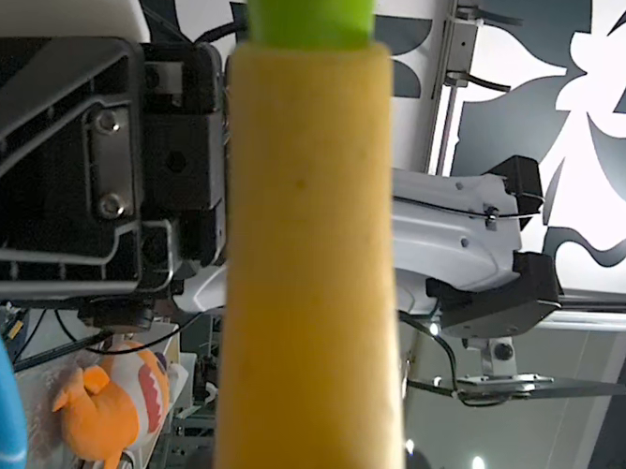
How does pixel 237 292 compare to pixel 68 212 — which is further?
pixel 68 212

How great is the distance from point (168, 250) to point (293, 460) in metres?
0.118

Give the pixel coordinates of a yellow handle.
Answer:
[305, 319]

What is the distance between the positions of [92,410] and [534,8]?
663 millimetres

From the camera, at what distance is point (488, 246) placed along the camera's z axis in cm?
38.8

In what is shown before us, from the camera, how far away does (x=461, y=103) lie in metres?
0.771

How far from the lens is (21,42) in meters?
0.152

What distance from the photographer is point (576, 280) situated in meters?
0.944

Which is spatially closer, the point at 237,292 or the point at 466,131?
the point at 237,292

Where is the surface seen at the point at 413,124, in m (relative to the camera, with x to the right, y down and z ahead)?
(0.126, -0.133, 0.782)

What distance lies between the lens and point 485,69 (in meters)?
0.754

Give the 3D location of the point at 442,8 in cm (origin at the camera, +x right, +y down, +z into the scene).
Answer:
(15.3, -25.1, 71.4)

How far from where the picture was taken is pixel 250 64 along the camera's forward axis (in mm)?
59

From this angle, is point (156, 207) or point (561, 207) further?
point (561, 207)

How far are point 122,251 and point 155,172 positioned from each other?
2.5cm

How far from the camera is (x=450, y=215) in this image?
383 millimetres

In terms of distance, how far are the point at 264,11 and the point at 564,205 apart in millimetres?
885

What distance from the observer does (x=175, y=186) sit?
0.184 metres
